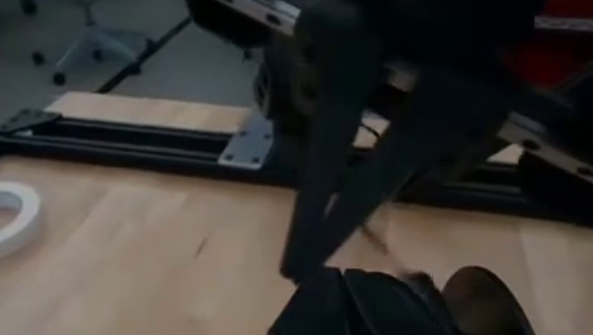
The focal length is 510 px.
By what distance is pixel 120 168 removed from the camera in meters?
0.60

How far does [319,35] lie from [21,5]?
171.92 inches

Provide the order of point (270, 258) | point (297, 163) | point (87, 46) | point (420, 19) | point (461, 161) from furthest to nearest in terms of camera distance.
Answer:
point (87, 46), point (297, 163), point (270, 258), point (461, 161), point (420, 19)

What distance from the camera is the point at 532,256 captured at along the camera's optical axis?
1.536 ft

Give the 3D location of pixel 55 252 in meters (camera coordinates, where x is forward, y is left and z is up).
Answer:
(0.474, 0.226, -0.080)

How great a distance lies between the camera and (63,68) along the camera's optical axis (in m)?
2.86

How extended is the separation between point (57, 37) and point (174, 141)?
3109 mm

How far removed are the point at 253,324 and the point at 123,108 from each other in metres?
0.44

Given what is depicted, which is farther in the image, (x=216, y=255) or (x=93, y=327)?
(x=216, y=255)

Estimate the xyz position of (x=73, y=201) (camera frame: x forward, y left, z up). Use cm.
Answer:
(54.4, 23.9, -3.7)

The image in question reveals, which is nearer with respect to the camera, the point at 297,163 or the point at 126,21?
the point at 297,163

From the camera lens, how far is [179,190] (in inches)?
22.12

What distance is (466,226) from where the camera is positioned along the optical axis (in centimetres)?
50.8

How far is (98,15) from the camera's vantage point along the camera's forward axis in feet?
11.80

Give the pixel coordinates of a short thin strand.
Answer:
(377, 244)

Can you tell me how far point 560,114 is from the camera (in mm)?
169

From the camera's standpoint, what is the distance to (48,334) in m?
0.39

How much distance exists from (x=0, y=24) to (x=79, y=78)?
1227mm
